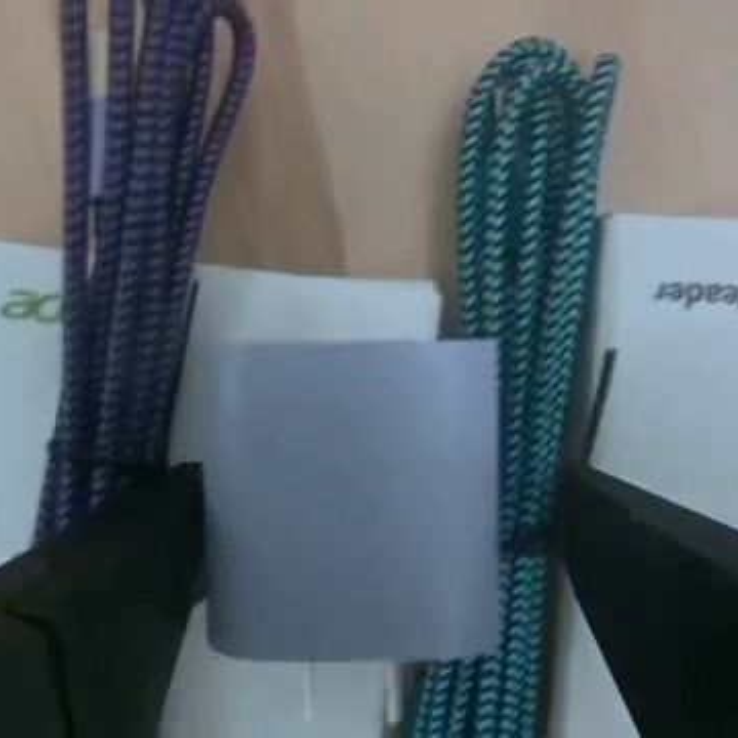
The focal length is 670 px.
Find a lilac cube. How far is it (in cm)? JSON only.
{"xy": [351, 495], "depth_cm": 9.4}
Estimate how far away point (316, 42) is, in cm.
12.8
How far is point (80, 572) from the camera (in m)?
0.067
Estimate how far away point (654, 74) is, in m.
0.126
